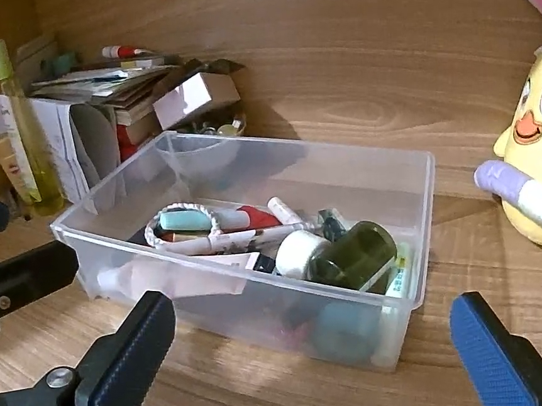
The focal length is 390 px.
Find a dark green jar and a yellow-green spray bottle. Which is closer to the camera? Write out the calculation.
Dark green jar: pixel (355, 252), depth ≈ 26.2 cm
Yellow-green spray bottle: pixel (25, 136), depth ≈ 35.1 cm
Comparison: 26.2 < 35.1
Closer: dark green jar
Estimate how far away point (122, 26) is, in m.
0.440
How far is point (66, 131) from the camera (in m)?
0.339
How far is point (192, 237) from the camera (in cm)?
28.8
